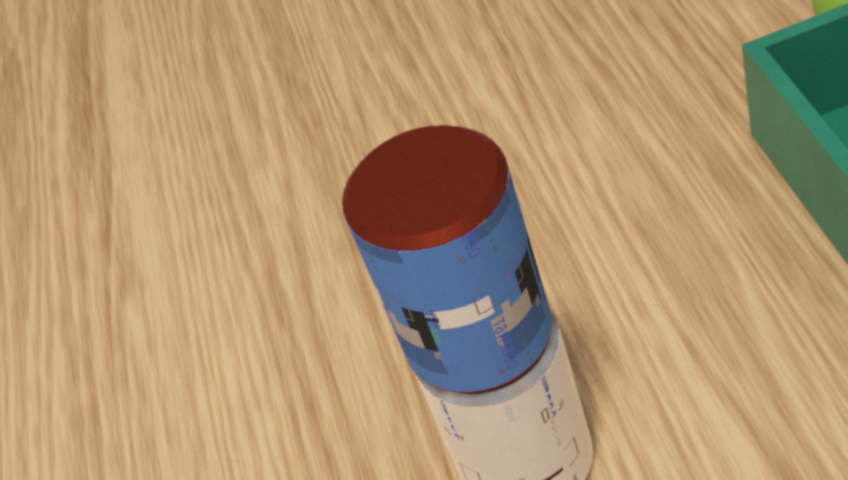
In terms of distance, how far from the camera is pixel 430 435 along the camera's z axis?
738mm

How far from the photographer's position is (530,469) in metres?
0.651

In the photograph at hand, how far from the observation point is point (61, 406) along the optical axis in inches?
32.51

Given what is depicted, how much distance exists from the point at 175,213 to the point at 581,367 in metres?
0.335

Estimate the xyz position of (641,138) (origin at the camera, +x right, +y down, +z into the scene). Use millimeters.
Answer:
(143, -67, 855)

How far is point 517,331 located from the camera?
1.930ft

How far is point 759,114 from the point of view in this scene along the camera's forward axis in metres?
0.798

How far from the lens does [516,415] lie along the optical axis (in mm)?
619

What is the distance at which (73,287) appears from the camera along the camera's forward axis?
0.899 meters

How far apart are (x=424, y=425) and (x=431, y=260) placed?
226 millimetres

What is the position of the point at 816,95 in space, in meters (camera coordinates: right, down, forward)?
(0.245, -0.090, 0.811)

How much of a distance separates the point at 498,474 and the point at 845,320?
0.718 ft

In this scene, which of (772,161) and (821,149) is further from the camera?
(772,161)

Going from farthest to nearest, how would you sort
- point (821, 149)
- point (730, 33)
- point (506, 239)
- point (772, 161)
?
1. point (730, 33)
2. point (772, 161)
3. point (821, 149)
4. point (506, 239)

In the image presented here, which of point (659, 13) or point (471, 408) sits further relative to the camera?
point (659, 13)

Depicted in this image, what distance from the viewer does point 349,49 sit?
100.1 centimetres

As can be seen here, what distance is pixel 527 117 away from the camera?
0.897m

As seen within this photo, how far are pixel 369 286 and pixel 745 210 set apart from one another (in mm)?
238

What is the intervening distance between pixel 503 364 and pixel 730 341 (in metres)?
0.190

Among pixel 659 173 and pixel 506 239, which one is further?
pixel 659 173

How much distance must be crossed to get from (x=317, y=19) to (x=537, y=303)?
1.663 feet

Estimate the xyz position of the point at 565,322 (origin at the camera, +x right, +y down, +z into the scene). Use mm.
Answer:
(84, 49, 768)

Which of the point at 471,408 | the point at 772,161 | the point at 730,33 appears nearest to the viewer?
the point at 471,408
